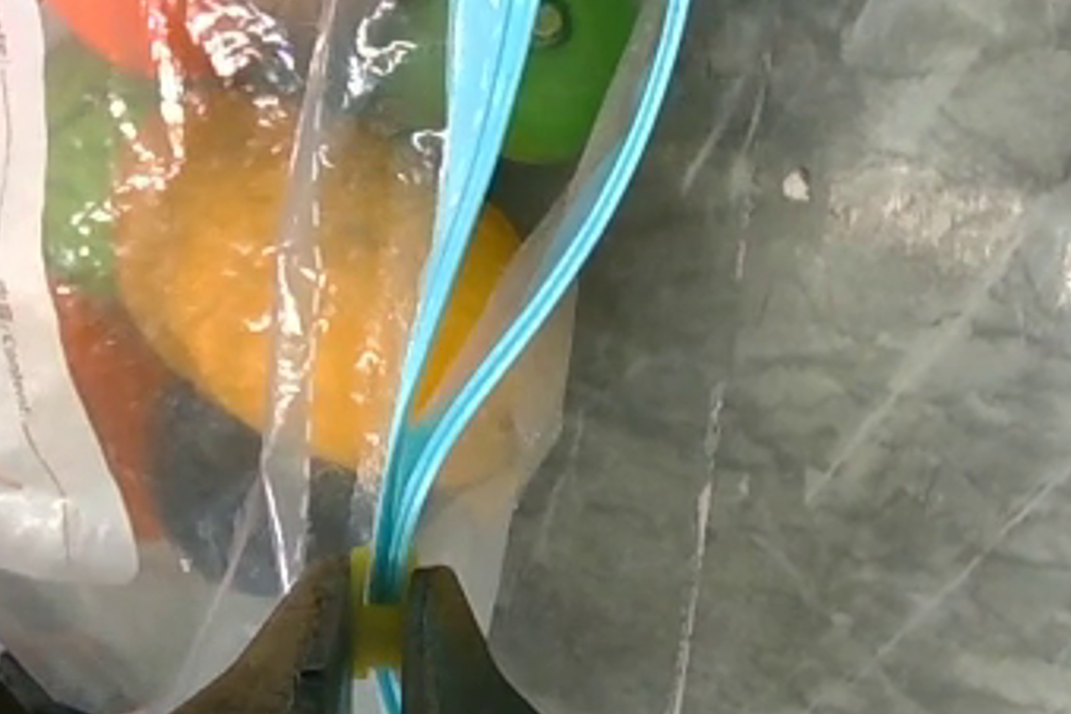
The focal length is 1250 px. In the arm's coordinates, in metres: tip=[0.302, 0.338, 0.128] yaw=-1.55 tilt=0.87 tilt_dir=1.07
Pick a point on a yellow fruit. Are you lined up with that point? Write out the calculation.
Yellow fruit: pixel (206, 225)
Spot straight below the gripper: (858, 339)
Offset right in the image ~ -0.073 m
Offset up in the image ~ 0.023 m
Image right, in the arm's axes = (cos(yaw), sin(yaw)) = (cos(-1.55), sin(-1.55)) = (0.021, -1.000)
Image up, in the arm's axes = (-sin(yaw), cos(yaw)) = (1.000, 0.021)
Move = offset right * image right + offset up * image up = -0.073 * (0.021, -1.000) + 0.023 * (1.000, 0.021) = (0.021, 0.073) m
Goal = tip + move = (0.302, 0.338) + (0.021, 0.073) = (0.323, 0.411) m
Distance to move = sqrt(0.021**2 + 0.073**2) = 0.076 m
Lined up (within 0.02 m)? 0.076 >= 0.02, so no
